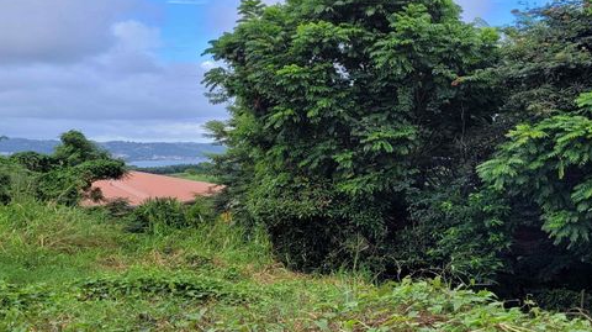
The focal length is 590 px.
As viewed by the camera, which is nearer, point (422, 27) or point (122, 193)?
point (422, 27)

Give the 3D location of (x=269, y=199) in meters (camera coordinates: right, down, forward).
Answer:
(-0.33, 0.43, 7.74)

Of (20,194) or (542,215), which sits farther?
(20,194)

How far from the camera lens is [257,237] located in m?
8.12

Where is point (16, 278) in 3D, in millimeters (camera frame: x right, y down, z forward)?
(-2690, 1090, 6109)

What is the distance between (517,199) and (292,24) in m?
3.58

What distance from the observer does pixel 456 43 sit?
6.78m

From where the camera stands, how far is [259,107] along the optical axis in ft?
26.5

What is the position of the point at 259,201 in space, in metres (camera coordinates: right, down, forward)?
(-0.46, 0.46, 7.82)

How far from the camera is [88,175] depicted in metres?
10.0

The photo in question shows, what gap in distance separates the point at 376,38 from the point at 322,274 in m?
2.98

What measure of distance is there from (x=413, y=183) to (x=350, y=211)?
2.84 ft

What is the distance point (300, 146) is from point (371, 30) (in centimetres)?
171

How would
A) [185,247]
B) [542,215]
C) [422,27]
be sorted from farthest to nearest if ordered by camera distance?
[185,247], [422,27], [542,215]

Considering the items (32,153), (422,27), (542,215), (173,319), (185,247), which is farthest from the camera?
(32,153)

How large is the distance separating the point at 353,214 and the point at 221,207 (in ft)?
10.1

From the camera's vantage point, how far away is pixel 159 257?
768 cm

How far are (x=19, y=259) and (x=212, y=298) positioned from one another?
311cm

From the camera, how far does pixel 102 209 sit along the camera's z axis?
9.57 m

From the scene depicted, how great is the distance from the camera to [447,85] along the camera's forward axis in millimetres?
6852

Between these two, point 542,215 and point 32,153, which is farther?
point 32,153

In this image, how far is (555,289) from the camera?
21.6ft

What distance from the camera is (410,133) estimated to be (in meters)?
6.84
